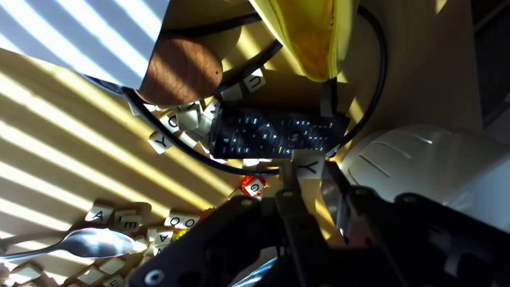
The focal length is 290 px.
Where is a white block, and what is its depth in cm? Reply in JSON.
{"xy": [100, 212], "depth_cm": 27.7}
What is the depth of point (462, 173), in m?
0.248
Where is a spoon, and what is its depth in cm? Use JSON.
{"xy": [93, 243], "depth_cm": 28.3}
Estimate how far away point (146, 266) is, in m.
0.086
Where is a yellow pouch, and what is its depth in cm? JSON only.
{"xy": [308, 24], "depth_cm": 22.9}
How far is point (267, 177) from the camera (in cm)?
35.3
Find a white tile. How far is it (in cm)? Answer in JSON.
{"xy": [112, 265], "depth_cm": 31.5}
